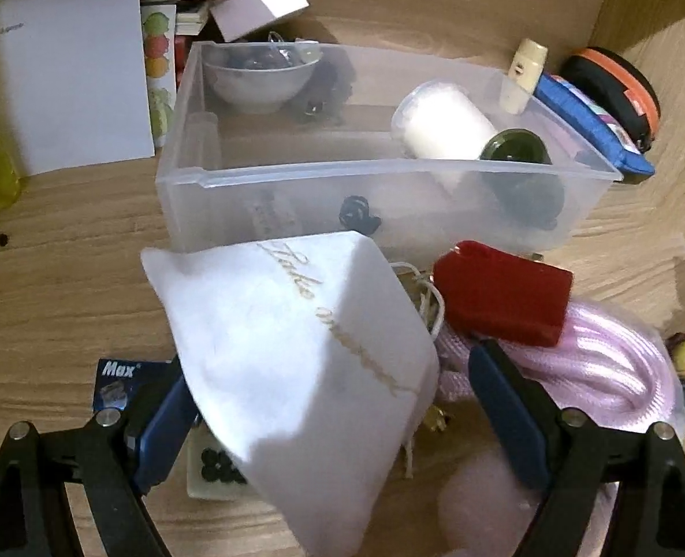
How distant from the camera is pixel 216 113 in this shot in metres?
0.233

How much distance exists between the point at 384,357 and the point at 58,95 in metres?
0.257

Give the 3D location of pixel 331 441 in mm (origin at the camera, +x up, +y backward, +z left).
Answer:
(-42, -84, 3)

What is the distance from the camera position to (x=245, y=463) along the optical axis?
0.249ft

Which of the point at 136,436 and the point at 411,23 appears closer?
the point at 136,436

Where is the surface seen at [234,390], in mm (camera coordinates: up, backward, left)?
(-30, -87, 28)

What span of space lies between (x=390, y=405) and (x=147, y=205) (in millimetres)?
183

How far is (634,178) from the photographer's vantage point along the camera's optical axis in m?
0.325

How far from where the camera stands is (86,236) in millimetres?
170

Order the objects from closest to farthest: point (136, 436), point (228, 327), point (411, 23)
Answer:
point (136, 436), point (228, 327), point (411, 23)

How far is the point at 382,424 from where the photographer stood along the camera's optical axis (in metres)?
0.091

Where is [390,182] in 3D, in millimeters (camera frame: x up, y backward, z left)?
(35, -125, -18)

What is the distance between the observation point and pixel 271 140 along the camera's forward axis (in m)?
0.250

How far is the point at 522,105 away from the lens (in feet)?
0.779

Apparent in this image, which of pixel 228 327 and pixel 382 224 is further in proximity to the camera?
pixel 382 224

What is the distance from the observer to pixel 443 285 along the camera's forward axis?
5.66 inches

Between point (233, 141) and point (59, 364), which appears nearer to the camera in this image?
point (59, 364)

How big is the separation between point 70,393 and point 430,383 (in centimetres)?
14.7

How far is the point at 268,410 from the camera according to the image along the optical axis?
0.281 feet

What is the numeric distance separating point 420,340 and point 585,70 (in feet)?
1.449

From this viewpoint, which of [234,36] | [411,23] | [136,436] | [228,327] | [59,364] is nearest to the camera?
[136,436]

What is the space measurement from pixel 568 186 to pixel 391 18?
268 millimetres

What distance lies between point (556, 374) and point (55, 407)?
0.213 metres
